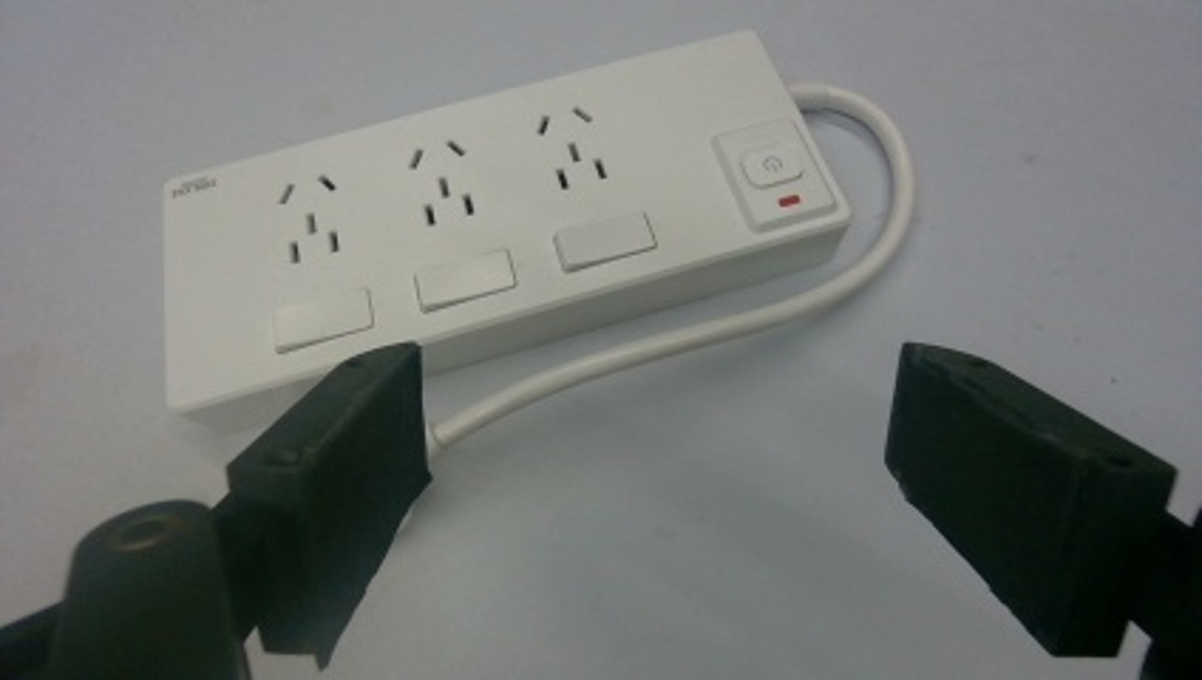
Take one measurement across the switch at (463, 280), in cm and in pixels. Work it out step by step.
Actual size ≈ 2.9 cm
Opposite edges: (417, 293), (510, 269)
Size in the image = sqrt((510 - 417)^2 + (293 - 269)^2) = 96 px
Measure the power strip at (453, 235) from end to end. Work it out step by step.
Actual size ≈ 20.8 cm
Opposite edges: (167, 311), (812, 141)
Size in the image = sqrt((812 - 167)^2 + (311 - 141)^2) = 667 px
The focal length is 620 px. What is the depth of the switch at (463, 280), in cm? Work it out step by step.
Depth = focal length * actual size / size in the image = 620 * 2.9 / 96 = 18.7 cm
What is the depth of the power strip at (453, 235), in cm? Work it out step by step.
Depth = focal length * actual size / size in the image = 620 * 20.8 / 667 = 19.3 cm
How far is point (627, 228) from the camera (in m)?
0.188
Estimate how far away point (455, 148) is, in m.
0.207
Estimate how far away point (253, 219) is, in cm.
19.9
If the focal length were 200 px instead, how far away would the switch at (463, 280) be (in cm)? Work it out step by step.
Depth = focal length * actual size / size in the image = 200 * 2.9 / 96 = 6.0 cm
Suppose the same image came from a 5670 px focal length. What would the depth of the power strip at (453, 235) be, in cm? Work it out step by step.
Depth = focal length * actual size / size in the image = 5670 * 20.8 / 667 = 176.8 cm
